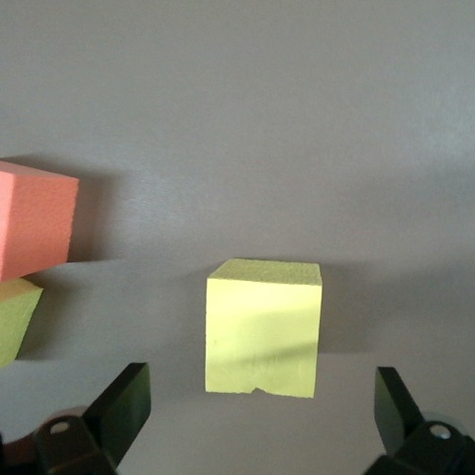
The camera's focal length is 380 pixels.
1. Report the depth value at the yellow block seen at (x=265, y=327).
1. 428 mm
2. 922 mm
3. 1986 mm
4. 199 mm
4. 199 mm
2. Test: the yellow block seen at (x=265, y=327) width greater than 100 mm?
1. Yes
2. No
2. No
